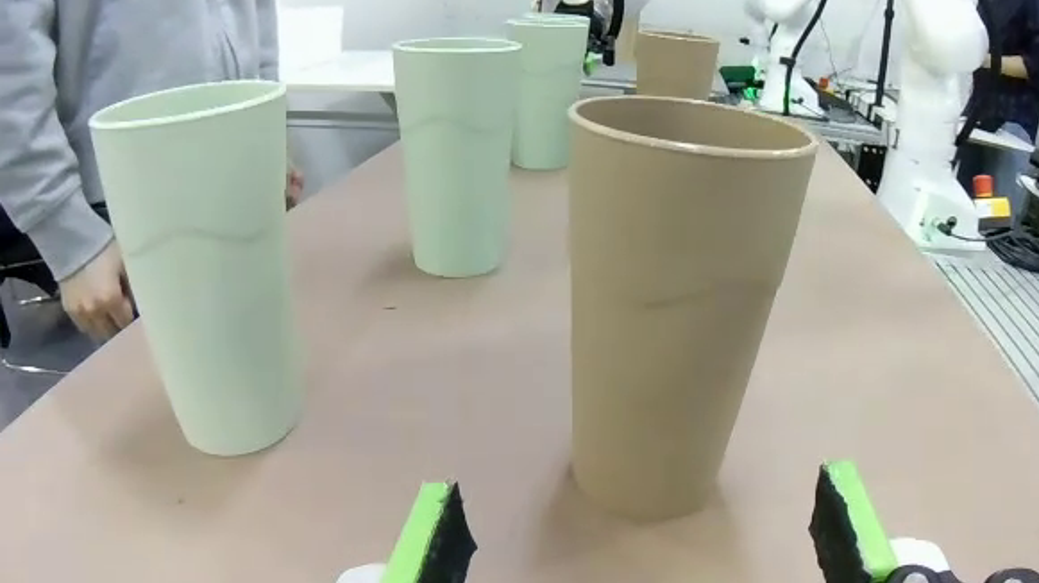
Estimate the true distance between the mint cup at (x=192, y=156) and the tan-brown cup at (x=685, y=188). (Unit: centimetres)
17.3
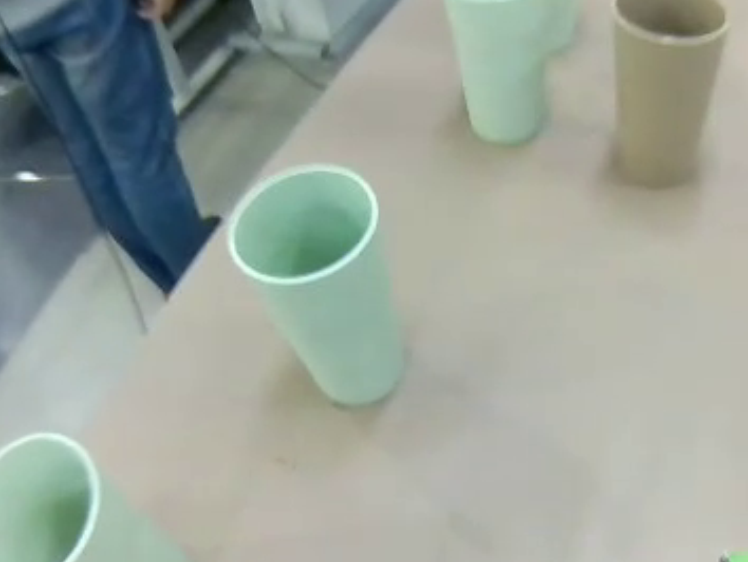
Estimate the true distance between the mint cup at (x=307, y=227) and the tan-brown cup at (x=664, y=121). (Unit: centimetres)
28.4
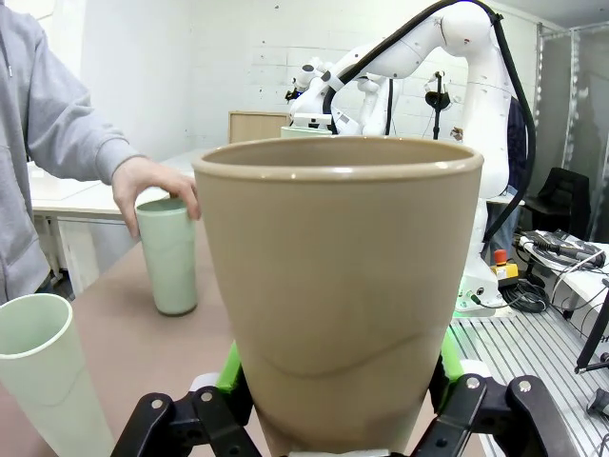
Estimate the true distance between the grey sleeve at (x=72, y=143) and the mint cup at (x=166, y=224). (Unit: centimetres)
23.5
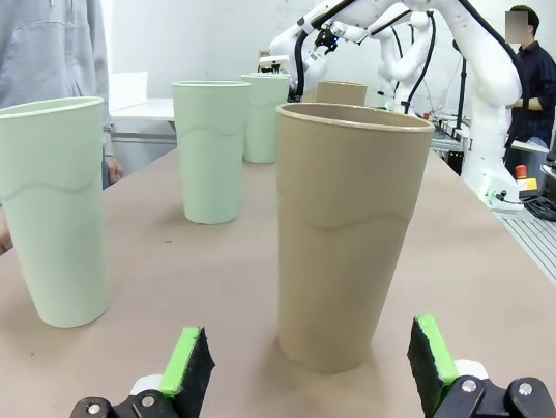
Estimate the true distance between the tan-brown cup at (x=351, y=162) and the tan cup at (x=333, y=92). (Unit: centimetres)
47.7
